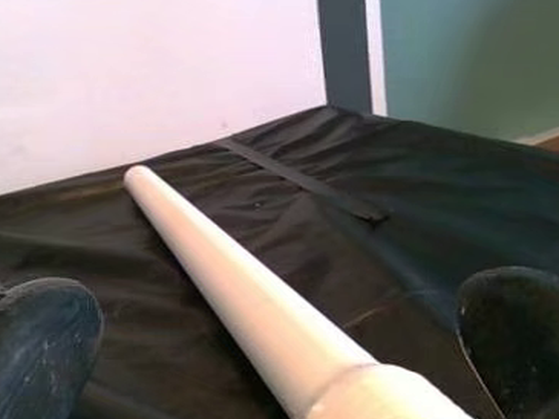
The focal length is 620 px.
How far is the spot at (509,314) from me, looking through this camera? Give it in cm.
I'd say 9 cm.
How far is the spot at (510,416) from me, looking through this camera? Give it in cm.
I'd say 9 cm.
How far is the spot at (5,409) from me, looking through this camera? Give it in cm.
I'd say 6 cm.
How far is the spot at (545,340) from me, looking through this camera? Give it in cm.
I'd say 8 cm.
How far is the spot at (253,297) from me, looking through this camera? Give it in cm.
I'd say 26 cm.
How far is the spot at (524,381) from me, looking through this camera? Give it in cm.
I'd say 9 cm.
